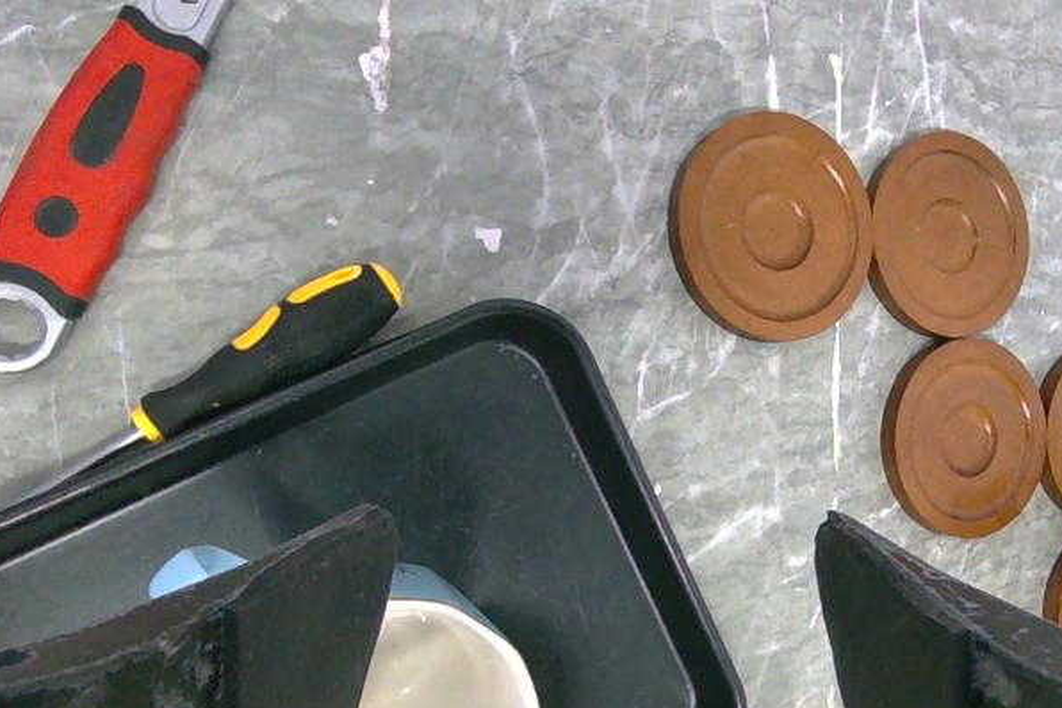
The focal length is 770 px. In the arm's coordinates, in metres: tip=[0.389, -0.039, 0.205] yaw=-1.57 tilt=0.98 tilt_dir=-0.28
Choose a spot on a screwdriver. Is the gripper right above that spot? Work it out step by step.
Screwdriver: pixel (310, 329)
Going straight down, the gripper lands at: (449, 488)
Gap right in the picture ≈ -0.055 m
Gap up in the picture ≈ 0.059 m
Picture right, in the arm's axes = (cos(yaw), sin(yaw)) = (cos(-1.57), sin(-1.57)) = (0.001, -1.000)
Picture up, in the arm's axes = (-sin(yaw), cos(yaw)) = (1.000, 0.001)
Move = gap right · picture right + gap up · picture up = -0.055 · (0.001, -1.000) + 0.059 · (1.000, 0.001) = (0.059, 0.055) m
Goal = tip + move = (0.389, -0.039) + (0.059, 0.055) = (0.448, 0.016) m
Length of the move = √(0.059² + 0.055²) = 0.081 m
Lined up (within 0.02 m)? 0.081 ≥ 0.02, so no
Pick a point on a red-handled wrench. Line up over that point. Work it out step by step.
Red-handled wrench: pixel (81, 186)
Going straight down, the gripper lands at: (449, 488)
Gap right in the picture ≈ -0.131 m
Gap up in the picture ≈ 0.105 m
Picture right, in the arm's axes = (cos(yaw), sin(yaw)) = (cos(-1.57), sin(-1.57)) = (0.001, -1.000)
Picture up, in the arm's axes = (-sin(yaw), cos(yaw)) = (1.000, 0.001)
Move = gap right · picture right + gap up · picture up = -0.131 · (0.001, -1.000) + 0.105 · (1.000, 0.001) = (0.105, 0.131) m
Goal = tip + move = (0.389, -0.039) + (0.105, 0.131) = (0.494, 0.092) m
Length of the move = √(0.105² + 0.131²) = 0.168 m
Lined up to begin with (within 0.02 m)? 0.168 ≥ 0.02, so no
